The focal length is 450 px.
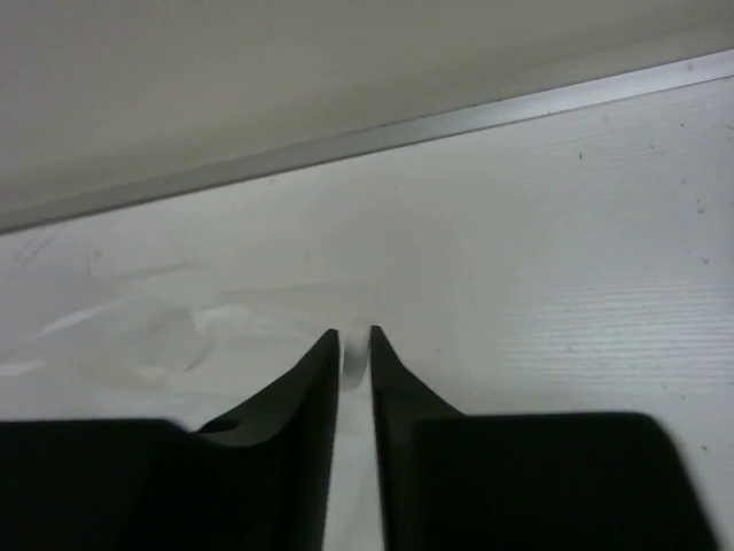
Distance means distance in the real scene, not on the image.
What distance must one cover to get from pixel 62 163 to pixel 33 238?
5.16 inches

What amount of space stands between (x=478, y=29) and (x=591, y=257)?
0.163 m

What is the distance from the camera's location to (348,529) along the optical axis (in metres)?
0.317

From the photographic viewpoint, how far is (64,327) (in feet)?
1.504

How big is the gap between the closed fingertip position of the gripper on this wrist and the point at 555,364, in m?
0.194

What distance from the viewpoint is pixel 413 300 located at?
1.098 ft

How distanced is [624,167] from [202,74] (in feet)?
0.971

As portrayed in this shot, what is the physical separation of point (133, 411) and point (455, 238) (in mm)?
323

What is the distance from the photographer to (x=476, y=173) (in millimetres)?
338

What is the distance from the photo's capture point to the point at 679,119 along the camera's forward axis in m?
0.297

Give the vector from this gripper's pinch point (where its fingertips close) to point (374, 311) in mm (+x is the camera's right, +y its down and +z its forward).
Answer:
(9, 5, 195)

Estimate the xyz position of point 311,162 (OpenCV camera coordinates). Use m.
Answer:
(-0.050, -0.102, 0.392)

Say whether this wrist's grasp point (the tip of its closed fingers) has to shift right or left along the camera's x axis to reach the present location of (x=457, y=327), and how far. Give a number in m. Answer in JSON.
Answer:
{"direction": "right", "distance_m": 0.067}

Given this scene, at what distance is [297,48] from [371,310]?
187 mm

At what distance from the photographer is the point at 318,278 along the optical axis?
36.6 centimetres

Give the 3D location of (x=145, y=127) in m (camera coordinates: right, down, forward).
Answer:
(-0.188, -0.127, 0.375)

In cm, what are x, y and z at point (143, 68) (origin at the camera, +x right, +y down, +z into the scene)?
(-15.2, -14.3, 30.2)

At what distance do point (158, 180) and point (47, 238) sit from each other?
16.3 cm

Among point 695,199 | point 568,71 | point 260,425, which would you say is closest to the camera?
point 260,425

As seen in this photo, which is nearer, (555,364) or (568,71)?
(555,364)

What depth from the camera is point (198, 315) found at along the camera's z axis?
40.1 cm

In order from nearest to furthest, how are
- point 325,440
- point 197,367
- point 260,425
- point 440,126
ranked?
1. point 260,425
2. point 325,440
3. point 440,126
4. point 197,367

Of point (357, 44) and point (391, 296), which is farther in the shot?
point (391, 296)

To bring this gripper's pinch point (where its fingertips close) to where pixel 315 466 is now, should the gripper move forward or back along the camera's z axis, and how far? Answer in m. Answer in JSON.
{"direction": "back", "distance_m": 0.060}

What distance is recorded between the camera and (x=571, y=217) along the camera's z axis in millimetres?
308

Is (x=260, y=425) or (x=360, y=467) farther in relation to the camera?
(x=360, y=467)

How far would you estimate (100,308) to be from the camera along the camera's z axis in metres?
0.446
